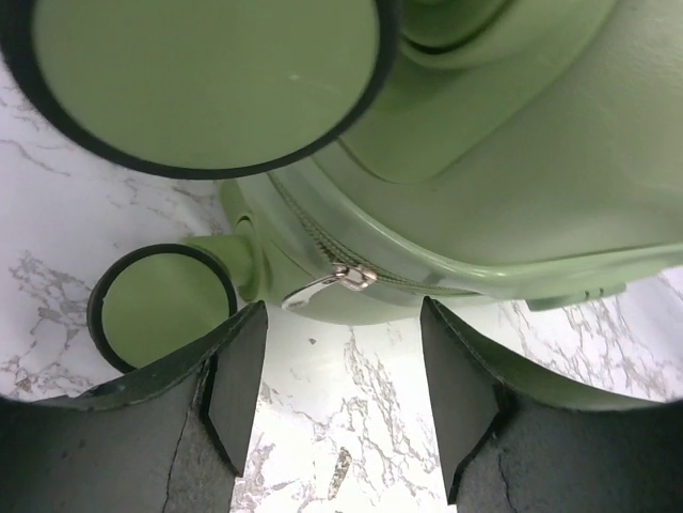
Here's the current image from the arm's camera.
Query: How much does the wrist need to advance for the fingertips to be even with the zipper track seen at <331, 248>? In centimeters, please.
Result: 1.1 centimeters.
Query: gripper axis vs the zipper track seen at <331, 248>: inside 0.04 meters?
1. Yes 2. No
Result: 1
